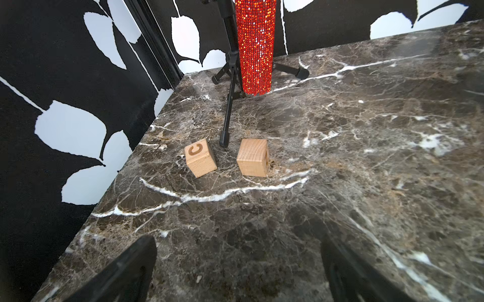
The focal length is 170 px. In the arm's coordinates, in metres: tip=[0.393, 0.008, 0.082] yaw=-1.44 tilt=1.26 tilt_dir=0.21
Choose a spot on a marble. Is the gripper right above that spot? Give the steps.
Marble: pixel (372, 130)
Where the gripper would land: (257, 269)
Error right in the picture ≈ 0.146 m
Error up in the picture ≈ 0.120 m
Picture right, in the arm's axes = (cos(yaw), sin(yaw)) = (cos(-1.44), sin(-1.44)) = (0.130, -0.991)
Picture up, in the arm's axes = (-sin(yaw), cos(yaw)) = (0.991, 0.130)
Move = error right * picture right + error up * picture up = 0.146 * (0.130, -0.991) + 0.120 * (0.991, 0.130) = (0.138, -0.129) m
Target = tip + move = (0.393, 0.008) + (0.138, -0.129) = (0.531, -0.121) m
Distance to move = sqrt(0.138^2 + (-0.129)^2) = 0.189 m
Lined up (within 0.02 m)? 0.189 >= 0.02, so no
